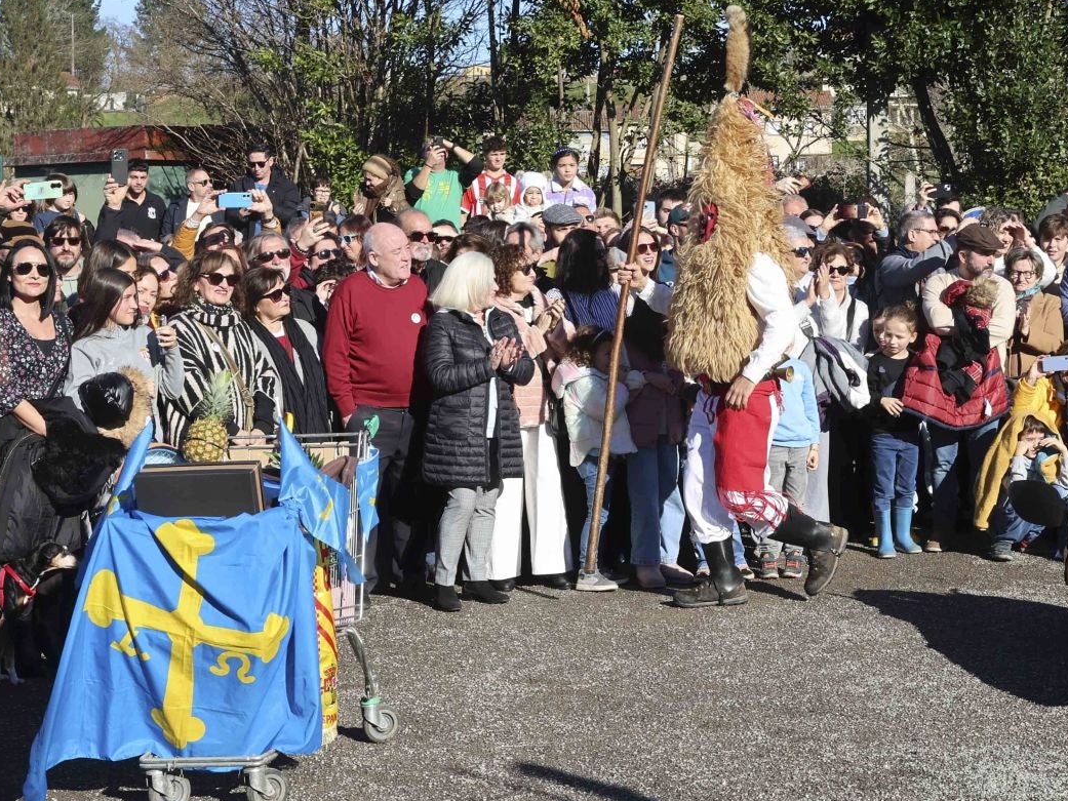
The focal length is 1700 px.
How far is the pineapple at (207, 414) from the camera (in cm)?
627.5
